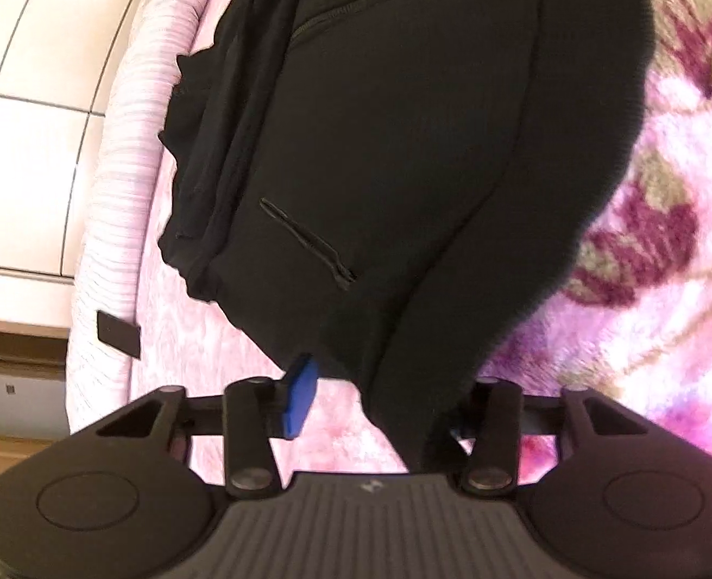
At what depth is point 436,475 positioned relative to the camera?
0.064m

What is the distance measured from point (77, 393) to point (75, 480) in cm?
98.9

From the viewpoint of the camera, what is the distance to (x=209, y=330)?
40.8 centimetres

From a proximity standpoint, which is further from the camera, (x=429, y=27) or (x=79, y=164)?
(x=79, y=164)

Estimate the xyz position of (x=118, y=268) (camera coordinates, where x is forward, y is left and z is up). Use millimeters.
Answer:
(710, 476, 35)

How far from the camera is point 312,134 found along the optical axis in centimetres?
26.7

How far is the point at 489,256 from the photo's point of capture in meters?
0.152

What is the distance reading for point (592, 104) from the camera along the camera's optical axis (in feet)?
0.393

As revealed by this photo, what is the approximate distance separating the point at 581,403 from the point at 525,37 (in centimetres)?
14.9

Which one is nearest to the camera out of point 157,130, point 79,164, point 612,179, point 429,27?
point 612,179

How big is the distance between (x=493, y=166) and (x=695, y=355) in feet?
0.362

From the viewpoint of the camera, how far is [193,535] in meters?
0.048

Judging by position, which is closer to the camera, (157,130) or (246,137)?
(246,137)

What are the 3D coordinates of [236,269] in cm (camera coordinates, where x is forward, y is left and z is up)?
(34.7, 10.6, 1.7)

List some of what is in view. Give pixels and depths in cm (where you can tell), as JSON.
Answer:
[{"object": "black zip jacket", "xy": [408, 135], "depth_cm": 19.3}, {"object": "pink floral blanket", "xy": [678, 243]}, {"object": "pale pink quilt", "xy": [119, 190], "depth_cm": 69.0}, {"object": "small black tag", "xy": [119, 334], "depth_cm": 71.4}]

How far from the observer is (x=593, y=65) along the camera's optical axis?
0.381 ft

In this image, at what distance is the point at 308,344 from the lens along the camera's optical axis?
24.7 cm

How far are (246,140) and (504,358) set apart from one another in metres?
0.303
